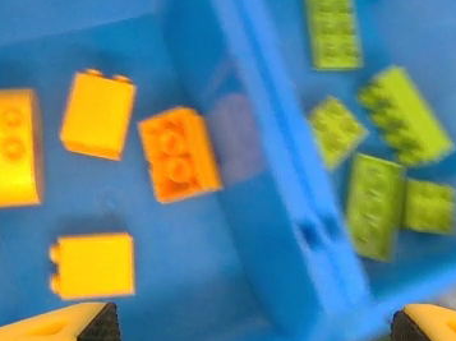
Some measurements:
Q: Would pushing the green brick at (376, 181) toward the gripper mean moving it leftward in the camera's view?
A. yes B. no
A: A
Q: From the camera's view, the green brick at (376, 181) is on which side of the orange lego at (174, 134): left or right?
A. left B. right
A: B
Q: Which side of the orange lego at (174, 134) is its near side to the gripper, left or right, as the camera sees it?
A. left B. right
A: B
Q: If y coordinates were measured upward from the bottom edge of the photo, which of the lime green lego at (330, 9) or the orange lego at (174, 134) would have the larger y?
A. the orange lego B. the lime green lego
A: B
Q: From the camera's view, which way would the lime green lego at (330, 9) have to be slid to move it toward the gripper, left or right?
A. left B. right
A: A
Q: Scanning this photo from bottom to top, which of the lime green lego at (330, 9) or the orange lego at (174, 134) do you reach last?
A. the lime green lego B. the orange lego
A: A
